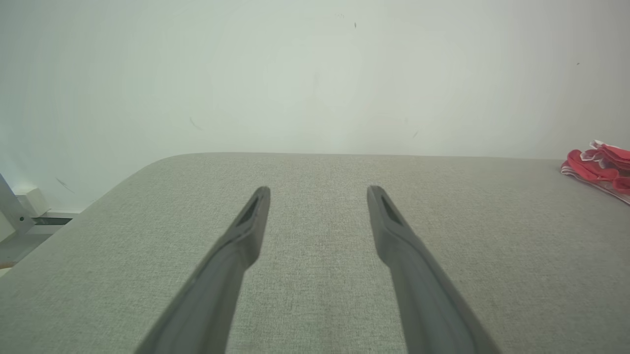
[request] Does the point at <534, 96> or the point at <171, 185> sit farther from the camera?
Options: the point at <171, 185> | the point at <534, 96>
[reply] the point at <534, 96>
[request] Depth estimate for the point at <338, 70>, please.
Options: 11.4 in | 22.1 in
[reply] 22.1 in
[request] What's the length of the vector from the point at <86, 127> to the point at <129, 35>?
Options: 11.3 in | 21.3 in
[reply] 11.3 in
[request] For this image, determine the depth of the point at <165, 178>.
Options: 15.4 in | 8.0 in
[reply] 15.4 in
